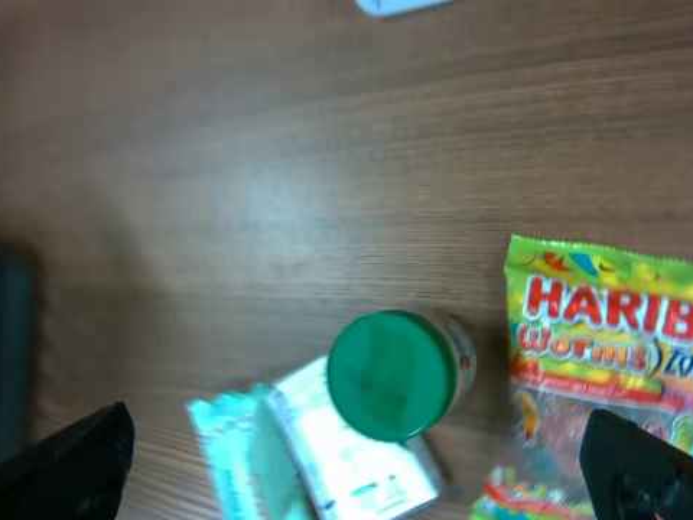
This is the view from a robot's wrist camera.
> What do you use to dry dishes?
A dish towel
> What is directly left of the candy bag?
A jar with a green lid
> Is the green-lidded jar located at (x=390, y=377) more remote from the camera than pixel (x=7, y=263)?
no
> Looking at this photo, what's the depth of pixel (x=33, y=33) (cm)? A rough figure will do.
I'd say 54 cm.
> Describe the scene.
A brown wood-grain surface holds a jar with a green lid, a colourful Haribo worms bag, a white and grey packet or box, and a teal packet. Black gripper fingers show at the lower left and right edges. Part of a light blue object is at the top, and a dark object sits at the left edge.
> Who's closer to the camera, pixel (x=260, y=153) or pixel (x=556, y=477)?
The closer one is pixel (x=556, y=477).
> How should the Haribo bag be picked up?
Pinch it gently by an edge so the soft packaging doesn't tear.
